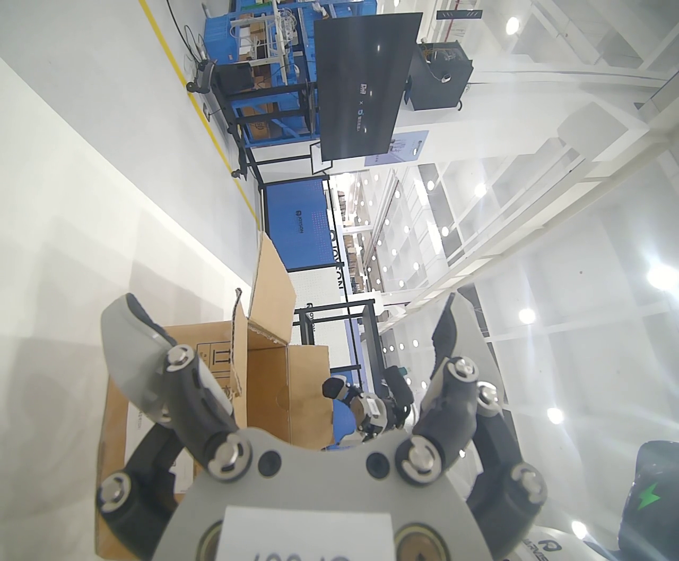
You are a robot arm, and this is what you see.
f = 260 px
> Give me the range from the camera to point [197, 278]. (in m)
0.51 meters from the camera.
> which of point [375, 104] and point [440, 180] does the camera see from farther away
Point [440, 180] is further away.
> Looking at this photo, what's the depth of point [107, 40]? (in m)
About 1.08 meters from the camera.
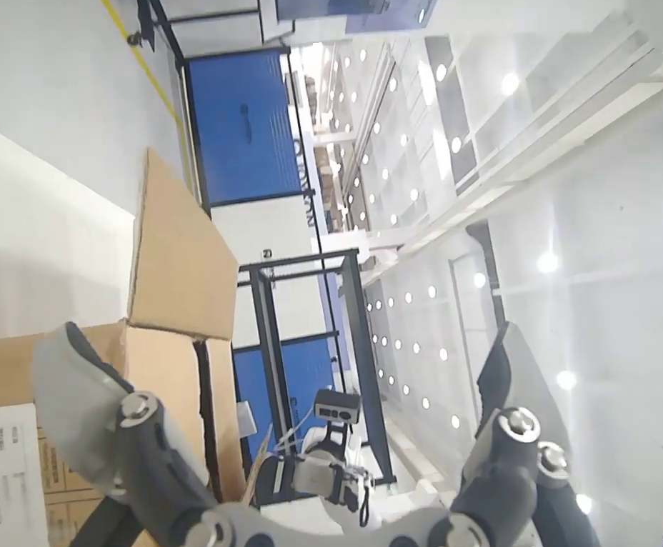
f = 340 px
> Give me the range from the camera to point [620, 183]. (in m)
4.28 meters from the camera.
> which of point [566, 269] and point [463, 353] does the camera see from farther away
Point [463, 353] is further away.
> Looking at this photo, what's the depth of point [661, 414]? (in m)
About 3.39 meters from the camera.
